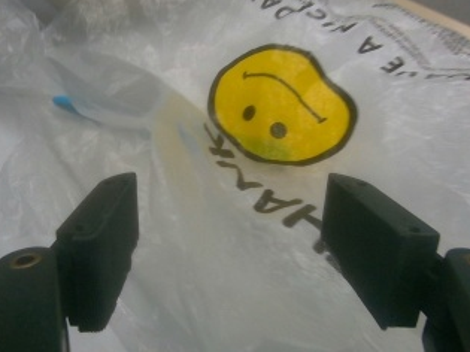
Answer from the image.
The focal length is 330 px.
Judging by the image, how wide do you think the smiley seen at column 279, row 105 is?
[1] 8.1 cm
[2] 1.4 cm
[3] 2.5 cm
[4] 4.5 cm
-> [1] 8.1 cm
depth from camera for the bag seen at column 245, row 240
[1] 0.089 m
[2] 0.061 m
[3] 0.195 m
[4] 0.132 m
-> [3] 0.195 m
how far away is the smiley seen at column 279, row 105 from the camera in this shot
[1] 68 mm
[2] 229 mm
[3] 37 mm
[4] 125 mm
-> [2] 229 mm
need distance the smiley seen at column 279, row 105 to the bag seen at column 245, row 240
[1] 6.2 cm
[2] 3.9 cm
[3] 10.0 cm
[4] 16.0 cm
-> [3] 10.0 cm
